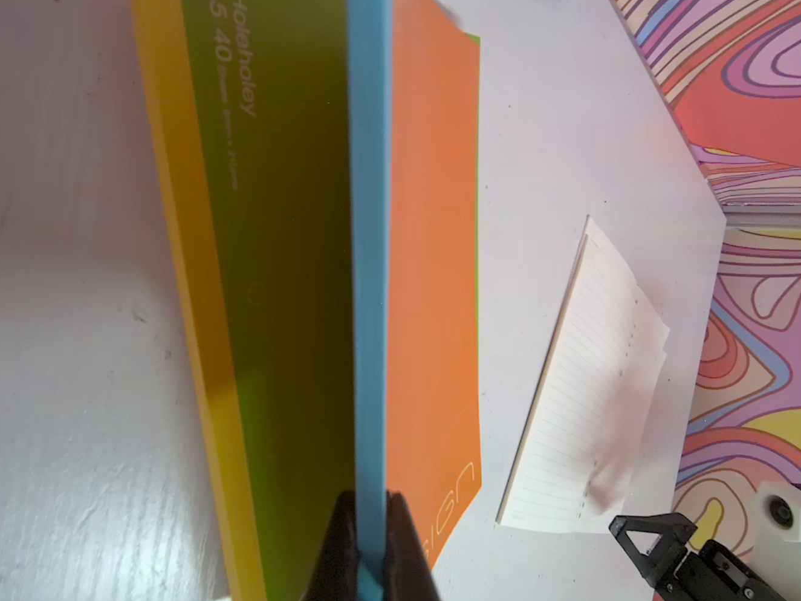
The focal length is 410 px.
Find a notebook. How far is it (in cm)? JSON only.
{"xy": [566, 491], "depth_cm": 36.1}
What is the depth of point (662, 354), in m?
0.509
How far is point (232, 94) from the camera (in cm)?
10.0
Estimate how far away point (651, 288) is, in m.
0.453
